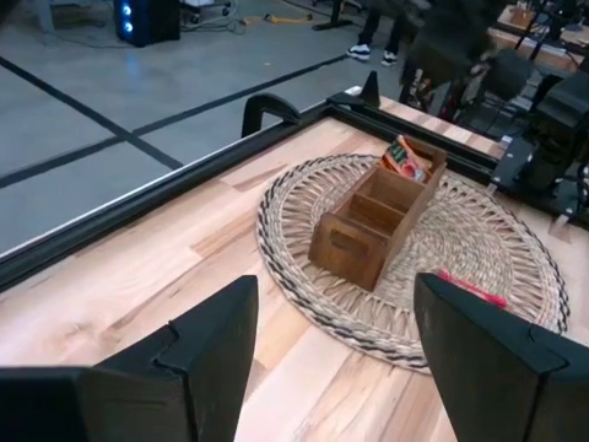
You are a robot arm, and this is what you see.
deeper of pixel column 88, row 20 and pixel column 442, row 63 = pixel column 88, row 20
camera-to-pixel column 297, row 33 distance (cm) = 414.9
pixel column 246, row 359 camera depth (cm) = 9.2
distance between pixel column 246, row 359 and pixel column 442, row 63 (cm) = 37.3
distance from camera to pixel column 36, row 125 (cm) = 207.8
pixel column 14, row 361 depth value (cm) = 30.4
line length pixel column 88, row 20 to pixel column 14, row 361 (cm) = 394.5
